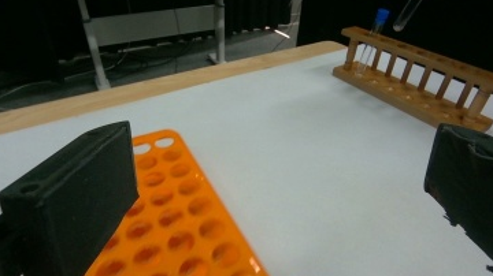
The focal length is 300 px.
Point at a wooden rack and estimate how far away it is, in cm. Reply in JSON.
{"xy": [423, 104], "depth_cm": 44.2}
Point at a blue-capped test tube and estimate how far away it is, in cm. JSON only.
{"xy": [381, 17], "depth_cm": 44.9}
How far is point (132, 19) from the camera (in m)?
1.608
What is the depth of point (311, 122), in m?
0.415
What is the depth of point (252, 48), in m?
2.323
